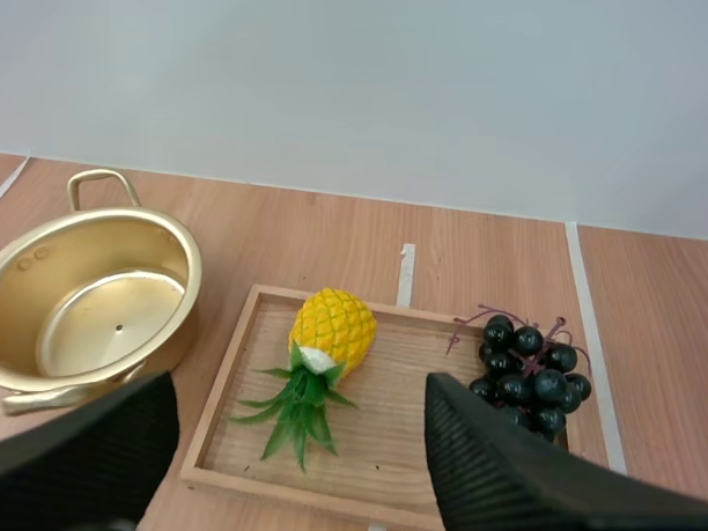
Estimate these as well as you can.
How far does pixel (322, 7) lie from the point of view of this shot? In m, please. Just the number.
0.341
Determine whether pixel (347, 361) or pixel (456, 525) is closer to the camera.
pixel (456, 525)
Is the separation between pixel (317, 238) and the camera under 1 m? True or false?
True.
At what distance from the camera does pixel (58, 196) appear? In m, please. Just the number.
0.484
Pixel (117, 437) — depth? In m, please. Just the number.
0.088
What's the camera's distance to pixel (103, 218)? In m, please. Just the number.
0.369
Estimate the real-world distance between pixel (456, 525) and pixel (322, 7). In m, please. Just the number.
0.357
